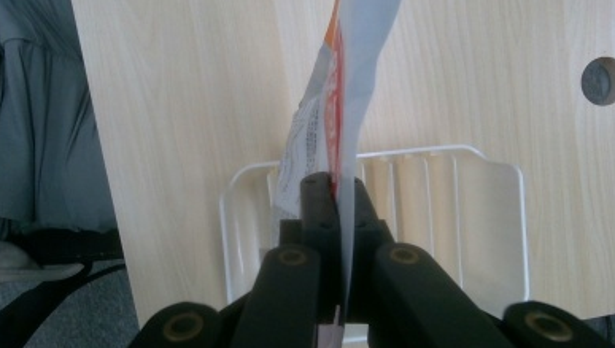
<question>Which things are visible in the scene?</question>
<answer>A black gripper, a printed packet, a white tray, a wooden table with a round hole, and part of a person's clothing and a shoe are visible.</answer>
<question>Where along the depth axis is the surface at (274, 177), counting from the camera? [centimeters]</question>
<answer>33.8cm</answer>
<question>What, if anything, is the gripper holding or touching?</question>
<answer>A thin, flexible packet</answer>
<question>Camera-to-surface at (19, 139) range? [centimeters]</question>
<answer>35.5cm</answer>
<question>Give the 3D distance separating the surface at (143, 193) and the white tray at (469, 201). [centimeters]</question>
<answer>31.6cm</answer>
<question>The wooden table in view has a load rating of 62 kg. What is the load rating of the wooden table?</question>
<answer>62 kg</answer>
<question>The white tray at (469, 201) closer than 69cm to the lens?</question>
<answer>Yes</answer>
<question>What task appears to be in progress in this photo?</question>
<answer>Moving a packet over a tray</answer>
